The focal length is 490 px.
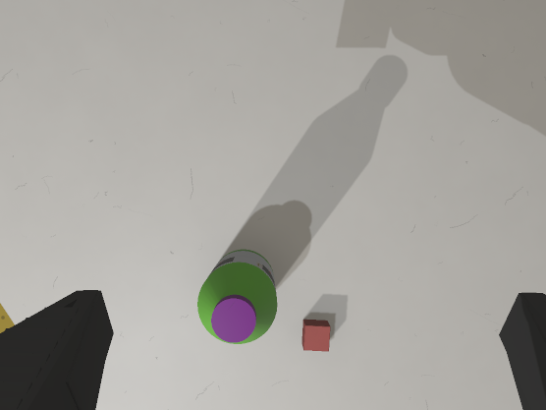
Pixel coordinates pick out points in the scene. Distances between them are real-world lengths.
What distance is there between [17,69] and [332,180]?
0.326 meters

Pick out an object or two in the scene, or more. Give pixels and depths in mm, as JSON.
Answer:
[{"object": "cube", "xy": [315, 335], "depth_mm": 469}, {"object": "bottle", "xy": [239, 296], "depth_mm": 338}]

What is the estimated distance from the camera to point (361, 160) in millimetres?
491

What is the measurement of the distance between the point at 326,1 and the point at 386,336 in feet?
1.105

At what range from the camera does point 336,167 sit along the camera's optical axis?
0.490m

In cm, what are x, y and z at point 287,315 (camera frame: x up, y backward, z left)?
(-11.0, -49.2, -1.4)

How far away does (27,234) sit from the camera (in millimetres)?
486

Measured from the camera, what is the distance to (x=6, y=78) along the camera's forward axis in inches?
19.01

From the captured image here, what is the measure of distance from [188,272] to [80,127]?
0.177m

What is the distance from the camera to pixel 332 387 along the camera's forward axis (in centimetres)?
49.4

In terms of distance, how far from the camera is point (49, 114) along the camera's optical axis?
48.4 cm

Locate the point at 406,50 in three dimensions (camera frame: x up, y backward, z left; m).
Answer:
(0.152, -0.490, -0.131)

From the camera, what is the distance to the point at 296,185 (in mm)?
490

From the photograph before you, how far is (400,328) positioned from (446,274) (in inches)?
2.80

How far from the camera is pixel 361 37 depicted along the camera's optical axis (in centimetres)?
48.9
